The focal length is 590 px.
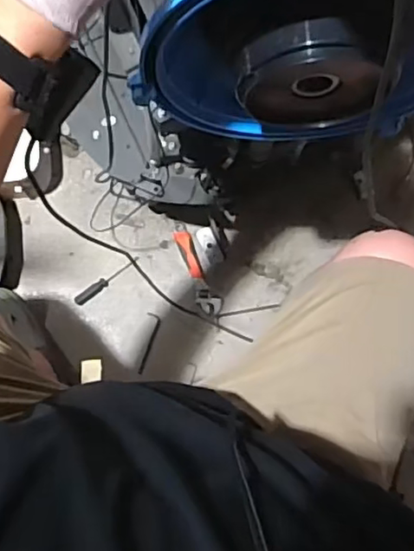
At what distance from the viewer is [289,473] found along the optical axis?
13.73 inches

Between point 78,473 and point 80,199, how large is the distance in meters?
0.883

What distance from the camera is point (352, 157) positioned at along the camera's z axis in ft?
3.322

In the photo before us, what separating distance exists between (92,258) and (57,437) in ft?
2.623

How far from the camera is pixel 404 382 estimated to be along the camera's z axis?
61.0 centimetres

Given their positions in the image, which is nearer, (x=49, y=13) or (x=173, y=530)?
(x=173, y=530)

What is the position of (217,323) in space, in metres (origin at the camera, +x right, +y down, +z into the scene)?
(0.019, 0.087, 1.091)

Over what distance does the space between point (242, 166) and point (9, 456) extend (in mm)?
759

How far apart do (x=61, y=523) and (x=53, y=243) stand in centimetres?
89.8

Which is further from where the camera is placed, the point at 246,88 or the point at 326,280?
the point at 326,280

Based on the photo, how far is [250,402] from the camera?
0.641 metres

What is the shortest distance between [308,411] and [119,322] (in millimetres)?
571

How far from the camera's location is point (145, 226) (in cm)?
113.5

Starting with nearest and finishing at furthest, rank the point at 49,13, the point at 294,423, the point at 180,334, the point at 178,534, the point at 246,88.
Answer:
the point at 178,534
the point at 49,13
the point at 246,88
the point at 294,423
the point at 180,334

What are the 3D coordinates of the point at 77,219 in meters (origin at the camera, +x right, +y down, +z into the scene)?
(-0.248, -0.107, 1.124)

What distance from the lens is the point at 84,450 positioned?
334 mm

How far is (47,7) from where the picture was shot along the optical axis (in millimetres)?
359

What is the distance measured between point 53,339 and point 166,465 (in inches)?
30.87

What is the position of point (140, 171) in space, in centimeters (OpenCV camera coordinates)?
(-11.0, -17.3, 97.2)

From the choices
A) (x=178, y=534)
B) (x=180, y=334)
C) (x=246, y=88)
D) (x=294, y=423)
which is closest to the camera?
(x=178, y=534)

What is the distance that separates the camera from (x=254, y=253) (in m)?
1.121

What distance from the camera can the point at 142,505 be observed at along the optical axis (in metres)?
0.302

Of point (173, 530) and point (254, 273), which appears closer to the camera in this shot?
point (173, 530)
